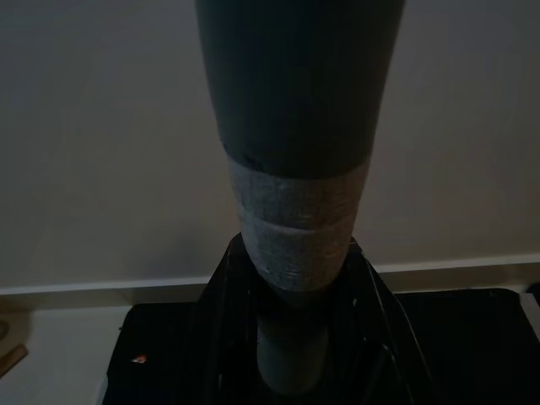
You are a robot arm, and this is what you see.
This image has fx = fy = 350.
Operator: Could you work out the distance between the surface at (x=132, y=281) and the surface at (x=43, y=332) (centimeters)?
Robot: 24.0 centimeters
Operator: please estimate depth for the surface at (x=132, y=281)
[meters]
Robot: 0.819 meters
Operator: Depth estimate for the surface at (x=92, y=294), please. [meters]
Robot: 0.817 meters
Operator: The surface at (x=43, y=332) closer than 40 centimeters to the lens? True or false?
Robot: False
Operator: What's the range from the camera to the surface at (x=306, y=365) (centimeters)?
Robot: 9.2 centimeters
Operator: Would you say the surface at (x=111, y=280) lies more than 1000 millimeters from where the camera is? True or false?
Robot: False
